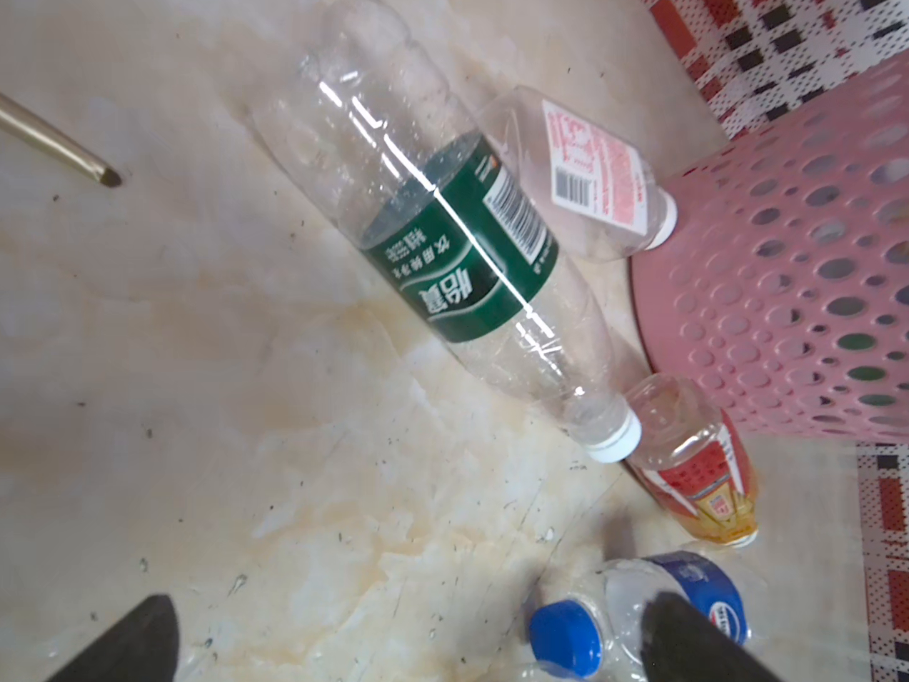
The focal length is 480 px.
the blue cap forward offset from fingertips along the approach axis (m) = 0.076
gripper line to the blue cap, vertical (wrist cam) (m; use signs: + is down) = 0.123
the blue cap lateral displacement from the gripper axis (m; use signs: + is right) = 0.072
